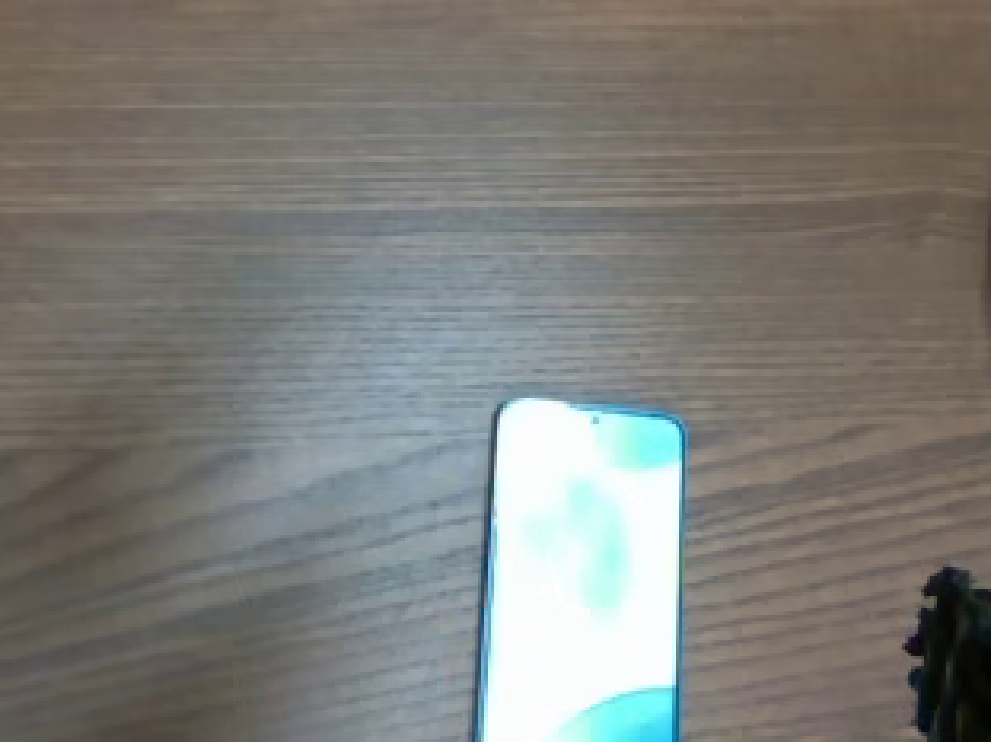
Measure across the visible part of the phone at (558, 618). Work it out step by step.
Real span ≈ 7.6 cm
Edge pixels: (484, 617), (681, 622)
Apparent span = sqrt((681 - 484)^2 + (622 - 617)^2) = 197 px
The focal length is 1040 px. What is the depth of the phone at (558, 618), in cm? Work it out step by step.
Depth = focal length * real span / apparent span = 1040 * 7.6 / 197 = 40.1 cm
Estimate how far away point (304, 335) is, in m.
0.402
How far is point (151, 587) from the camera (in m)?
0.371
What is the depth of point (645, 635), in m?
0.389
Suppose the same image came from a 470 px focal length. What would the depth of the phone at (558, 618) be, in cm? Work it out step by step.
Depth = focal length * real span / apparent span = 470 * 7.6 / 197 = 18.1 cm
